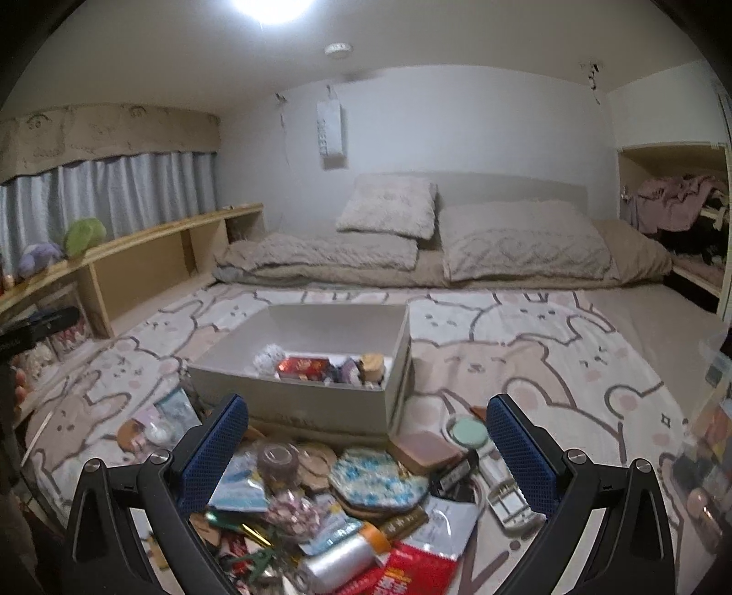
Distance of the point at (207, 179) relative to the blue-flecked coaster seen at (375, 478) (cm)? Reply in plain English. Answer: As the crow flies, the blue-flecked coaster seen at (375, 478) to the point at (207, 179) is 169.9 cm.
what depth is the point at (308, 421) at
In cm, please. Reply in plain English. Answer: From the lens, the point at (308, 421) is about 33.2 cm away.
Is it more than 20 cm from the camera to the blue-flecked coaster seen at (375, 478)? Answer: Yep
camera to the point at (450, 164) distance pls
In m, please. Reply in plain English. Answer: Relative to the camera, the point at (450, 164) sits at a depth of 1.144 m.
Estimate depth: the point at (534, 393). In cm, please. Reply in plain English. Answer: The z-distance from the camera to the point at (534, 393) is 41.0 cm.
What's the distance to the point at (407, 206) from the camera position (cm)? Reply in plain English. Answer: From the viewpoint of this photo, the point at (407, 206) is 105.2 cm away.
